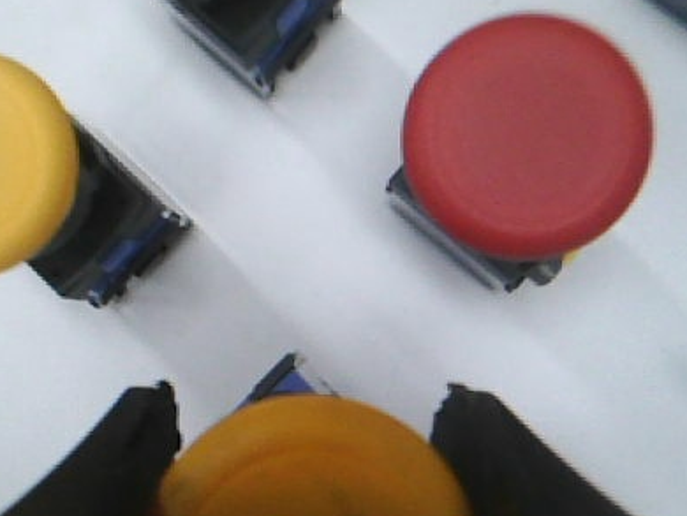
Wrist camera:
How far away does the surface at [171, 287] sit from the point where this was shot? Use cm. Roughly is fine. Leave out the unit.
22
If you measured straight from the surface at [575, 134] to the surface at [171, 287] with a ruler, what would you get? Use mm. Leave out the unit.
117
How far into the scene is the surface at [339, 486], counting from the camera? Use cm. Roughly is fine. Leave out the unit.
10
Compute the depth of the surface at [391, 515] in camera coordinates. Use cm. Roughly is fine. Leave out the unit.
10
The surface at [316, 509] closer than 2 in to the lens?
No
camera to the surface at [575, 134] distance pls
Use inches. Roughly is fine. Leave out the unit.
6
